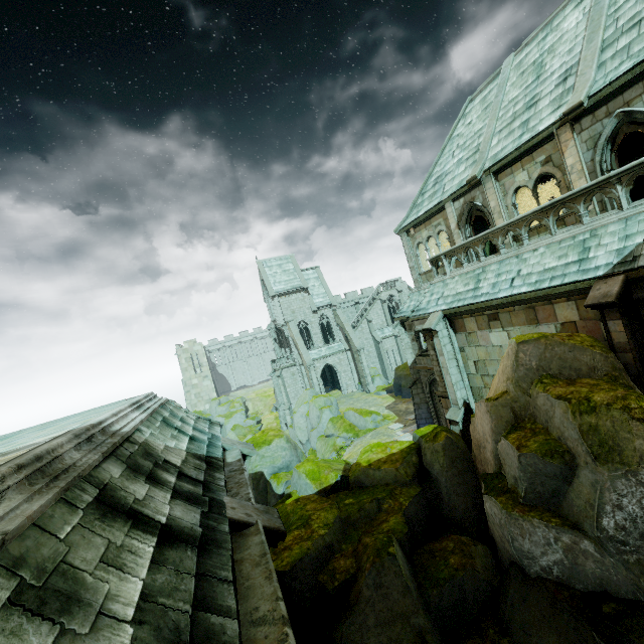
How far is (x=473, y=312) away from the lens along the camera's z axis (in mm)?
13156

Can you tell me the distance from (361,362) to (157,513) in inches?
1513

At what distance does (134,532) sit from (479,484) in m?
10.8

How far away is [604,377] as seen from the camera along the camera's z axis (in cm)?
788

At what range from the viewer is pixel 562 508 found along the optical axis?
23.7 feet

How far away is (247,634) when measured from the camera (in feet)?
8.56

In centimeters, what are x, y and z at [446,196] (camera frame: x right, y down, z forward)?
(657, -663, 1703)

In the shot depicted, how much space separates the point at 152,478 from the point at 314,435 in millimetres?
30933

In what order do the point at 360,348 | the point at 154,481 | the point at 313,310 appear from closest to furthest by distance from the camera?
the point at 154,481, the point at 360,348, the point at 313,310

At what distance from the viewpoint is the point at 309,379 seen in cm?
3966

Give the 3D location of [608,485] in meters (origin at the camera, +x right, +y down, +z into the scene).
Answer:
(5.58, 3.19, 6.28)

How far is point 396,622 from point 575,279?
983 centimetres

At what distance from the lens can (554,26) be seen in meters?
14.0

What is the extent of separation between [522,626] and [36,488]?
981 cm

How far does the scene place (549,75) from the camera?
12953 millimetres

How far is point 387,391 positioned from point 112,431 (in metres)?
36.1

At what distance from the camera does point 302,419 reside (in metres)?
37.0

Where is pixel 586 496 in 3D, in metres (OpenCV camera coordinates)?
(5.48, 3.62, 6.68)

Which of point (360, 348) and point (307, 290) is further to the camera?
point (307, 290)

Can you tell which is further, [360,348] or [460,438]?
[360,348]

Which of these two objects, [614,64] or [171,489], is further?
[614,64]

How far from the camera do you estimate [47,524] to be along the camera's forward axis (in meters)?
2.28

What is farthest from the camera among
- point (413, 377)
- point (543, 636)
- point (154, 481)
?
point (413, 377)
